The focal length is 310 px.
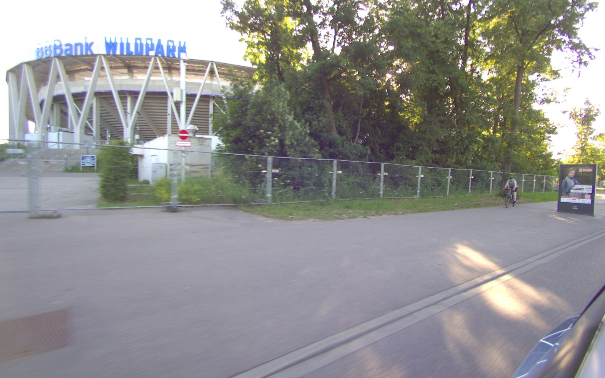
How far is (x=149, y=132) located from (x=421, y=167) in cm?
7408

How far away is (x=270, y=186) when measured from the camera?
12172mm

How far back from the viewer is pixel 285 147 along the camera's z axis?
44.4 feet

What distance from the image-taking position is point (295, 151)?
557 inches

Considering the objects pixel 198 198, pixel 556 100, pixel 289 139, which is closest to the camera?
pixel 198 198

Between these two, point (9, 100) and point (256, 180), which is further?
point (9, 100)

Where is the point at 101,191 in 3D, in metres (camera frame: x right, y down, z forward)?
(-7.11, 0.20, 11.30)

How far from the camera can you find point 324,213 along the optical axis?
10968mm

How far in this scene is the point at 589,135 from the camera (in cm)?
6931

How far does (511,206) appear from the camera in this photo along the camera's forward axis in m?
16.7

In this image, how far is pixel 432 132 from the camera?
77.3ft

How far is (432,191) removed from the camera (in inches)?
789

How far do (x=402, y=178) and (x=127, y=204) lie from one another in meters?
16.5

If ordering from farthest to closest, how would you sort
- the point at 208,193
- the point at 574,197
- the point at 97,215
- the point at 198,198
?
the point at 574,197, the point at 208,193, the point at 198,198, the point at 97,215

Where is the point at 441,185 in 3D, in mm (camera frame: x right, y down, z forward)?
(10199, 9, 22217)

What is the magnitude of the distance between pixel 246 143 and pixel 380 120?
42.3ft

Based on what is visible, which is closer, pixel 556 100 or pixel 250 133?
pixel 250 133

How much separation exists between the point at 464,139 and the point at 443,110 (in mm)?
4617

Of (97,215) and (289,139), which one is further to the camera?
(289,139)

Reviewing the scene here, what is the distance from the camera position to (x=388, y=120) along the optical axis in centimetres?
2662

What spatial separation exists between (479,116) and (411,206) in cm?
1821

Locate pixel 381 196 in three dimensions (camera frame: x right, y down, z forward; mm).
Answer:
(4333, 565, 16266)

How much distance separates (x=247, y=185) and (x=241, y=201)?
1.98 feet
